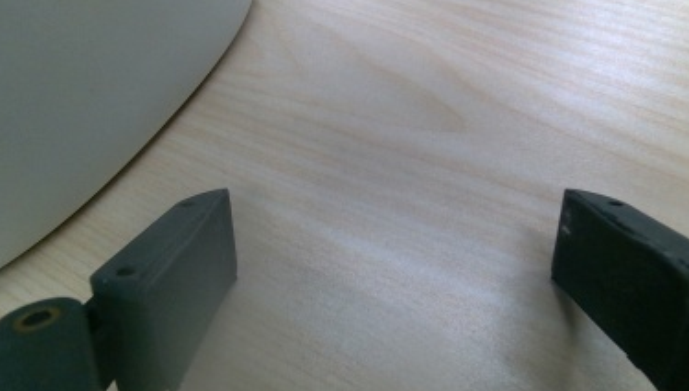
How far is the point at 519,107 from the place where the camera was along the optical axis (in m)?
0.130

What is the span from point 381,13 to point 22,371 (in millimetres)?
147

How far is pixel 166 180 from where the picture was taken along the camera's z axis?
12.2 cm

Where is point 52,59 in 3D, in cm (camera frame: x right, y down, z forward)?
(-6.6, -3.1, 9.1)

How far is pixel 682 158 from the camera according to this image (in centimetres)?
12.0

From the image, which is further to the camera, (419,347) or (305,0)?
(305,0)

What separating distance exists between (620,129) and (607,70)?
0.025 m

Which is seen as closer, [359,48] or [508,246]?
[508,246]

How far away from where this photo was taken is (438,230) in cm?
11.3

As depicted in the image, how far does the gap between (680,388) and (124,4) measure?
140 mm

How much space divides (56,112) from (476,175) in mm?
113

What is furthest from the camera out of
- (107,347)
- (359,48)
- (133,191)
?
(359,48)

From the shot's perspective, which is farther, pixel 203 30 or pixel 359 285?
pixel 203 30

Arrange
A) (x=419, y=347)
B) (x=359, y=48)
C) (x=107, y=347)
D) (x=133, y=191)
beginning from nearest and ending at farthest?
(x=107, y=347), (x=419, y=347), (x=133, y=191), (x=359, y=48)

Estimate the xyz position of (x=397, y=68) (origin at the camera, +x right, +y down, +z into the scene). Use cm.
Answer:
(1.9, -4.5, 13.9)

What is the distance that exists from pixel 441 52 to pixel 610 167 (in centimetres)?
6.8

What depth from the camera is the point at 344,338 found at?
101 mm

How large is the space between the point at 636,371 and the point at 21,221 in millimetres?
159

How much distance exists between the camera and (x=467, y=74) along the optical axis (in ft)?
0.450

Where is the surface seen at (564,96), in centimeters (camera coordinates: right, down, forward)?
(7.5, -3.4, 13.2)

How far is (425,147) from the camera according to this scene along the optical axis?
0.124 metres

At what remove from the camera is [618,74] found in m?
0.135

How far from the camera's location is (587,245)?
0.264ft
